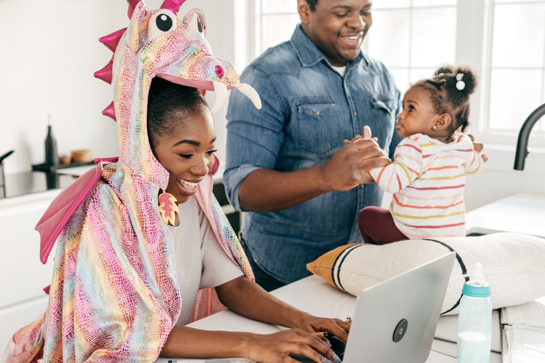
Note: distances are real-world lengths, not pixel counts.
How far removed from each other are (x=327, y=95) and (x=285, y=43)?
20 cm

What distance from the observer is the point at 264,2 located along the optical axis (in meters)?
3.38

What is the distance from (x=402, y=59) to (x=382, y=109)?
47.3 inches

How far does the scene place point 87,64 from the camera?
3.32 meters

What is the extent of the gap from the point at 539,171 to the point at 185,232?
178 cm

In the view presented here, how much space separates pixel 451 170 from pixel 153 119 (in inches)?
26.1

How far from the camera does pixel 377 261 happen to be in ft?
4.37

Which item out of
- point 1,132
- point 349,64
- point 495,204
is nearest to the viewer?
point 349,64

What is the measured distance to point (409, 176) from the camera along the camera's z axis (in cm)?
136

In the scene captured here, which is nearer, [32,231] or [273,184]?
[273,184]

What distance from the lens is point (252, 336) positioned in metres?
1.11

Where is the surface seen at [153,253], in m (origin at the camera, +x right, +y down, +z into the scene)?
(-0.21, 0.13, 1.13)

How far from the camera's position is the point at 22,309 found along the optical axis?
8.35 feet

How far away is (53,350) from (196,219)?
372mm

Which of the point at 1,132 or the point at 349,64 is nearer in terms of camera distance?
the point at 349,64

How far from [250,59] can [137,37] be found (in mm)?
2361

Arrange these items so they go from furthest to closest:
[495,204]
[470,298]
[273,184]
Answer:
[495,204]
[273,184]
[470,298]

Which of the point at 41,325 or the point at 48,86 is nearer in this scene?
the point at 41,325

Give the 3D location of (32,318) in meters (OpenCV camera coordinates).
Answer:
(-0.99, 0.56, 2.61)

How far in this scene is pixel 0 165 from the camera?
8.49 ft

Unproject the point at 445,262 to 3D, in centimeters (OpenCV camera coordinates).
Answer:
(28, 13, 104)

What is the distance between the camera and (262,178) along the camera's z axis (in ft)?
5.33

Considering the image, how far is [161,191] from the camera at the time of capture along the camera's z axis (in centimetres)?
115
